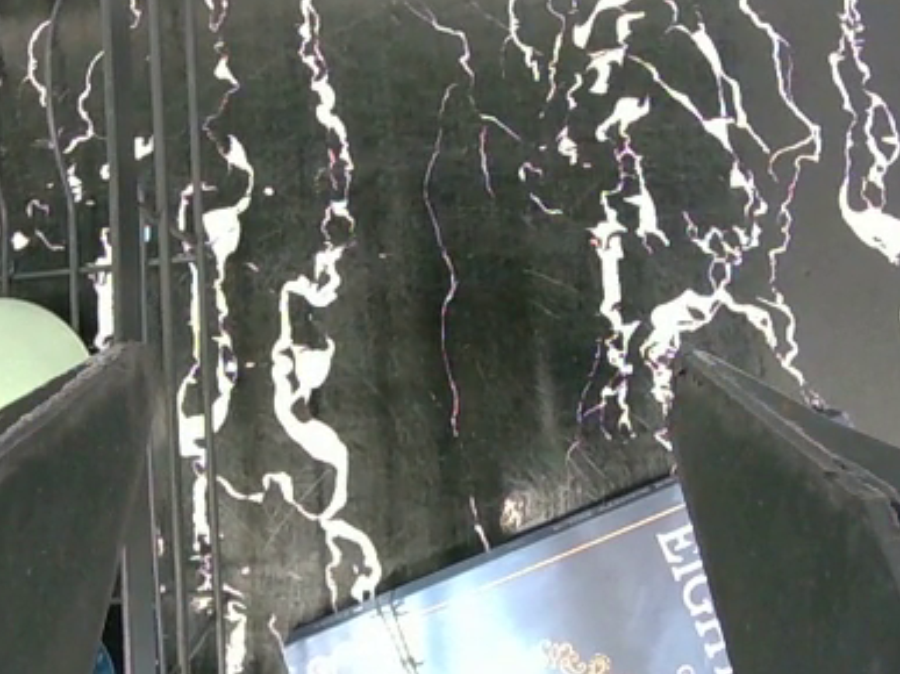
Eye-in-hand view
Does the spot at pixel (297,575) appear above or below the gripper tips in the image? The spot at pixel (297,575) appears below the gripper tips in the image.
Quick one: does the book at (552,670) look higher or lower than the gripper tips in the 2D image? In the 2D image, the book at (552,670) appears lower than the gripper tips.
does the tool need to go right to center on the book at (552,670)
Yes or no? Yes.
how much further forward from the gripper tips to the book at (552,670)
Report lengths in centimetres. The book at (552,670): 0.8 cm.
